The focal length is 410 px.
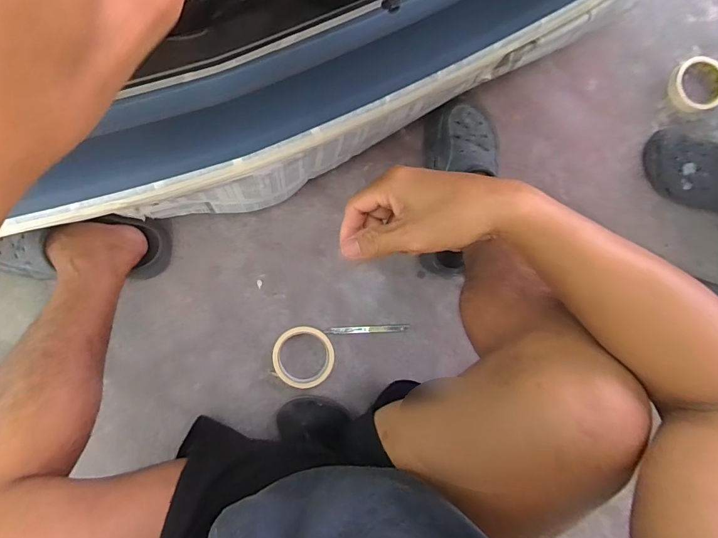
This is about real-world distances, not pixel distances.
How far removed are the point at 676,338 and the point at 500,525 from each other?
0.641 ft

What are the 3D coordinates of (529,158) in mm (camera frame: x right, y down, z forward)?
(291, -191, 749)

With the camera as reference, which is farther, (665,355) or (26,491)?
(26,491)

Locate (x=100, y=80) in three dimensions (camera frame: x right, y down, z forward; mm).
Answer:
(-62, -45, 92)

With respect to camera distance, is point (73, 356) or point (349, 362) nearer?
point (73, 356)

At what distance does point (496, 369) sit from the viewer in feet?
1.21

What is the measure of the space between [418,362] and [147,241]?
478mm

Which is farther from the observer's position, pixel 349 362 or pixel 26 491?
pixel 349 362

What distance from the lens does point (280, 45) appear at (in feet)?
0.95

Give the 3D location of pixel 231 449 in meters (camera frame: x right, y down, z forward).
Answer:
(-0.177, 0.248, 0.549)

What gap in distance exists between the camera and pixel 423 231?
1.058ft

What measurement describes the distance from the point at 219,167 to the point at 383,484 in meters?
0.37

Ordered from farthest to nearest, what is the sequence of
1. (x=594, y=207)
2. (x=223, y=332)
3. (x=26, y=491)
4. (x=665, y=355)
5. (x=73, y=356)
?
1. (x=594, y=207)
2. (x=223, y=332)
3. (x=73, y=356)
4. (x=26, y=491)
5. (x=665, y=355)

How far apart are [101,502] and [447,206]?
0.47 meters

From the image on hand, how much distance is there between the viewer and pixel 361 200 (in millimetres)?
352

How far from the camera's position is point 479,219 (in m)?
0.31

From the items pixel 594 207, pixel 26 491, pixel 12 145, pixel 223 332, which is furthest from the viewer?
pixel 594 207

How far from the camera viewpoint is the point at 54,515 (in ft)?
1.24

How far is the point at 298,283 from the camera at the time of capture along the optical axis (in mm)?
673

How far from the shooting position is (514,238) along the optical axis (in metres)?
0.32

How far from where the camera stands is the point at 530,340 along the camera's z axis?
0.37m

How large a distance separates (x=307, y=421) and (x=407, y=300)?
0.836 feet

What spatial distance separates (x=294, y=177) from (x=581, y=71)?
57.6 centimetres
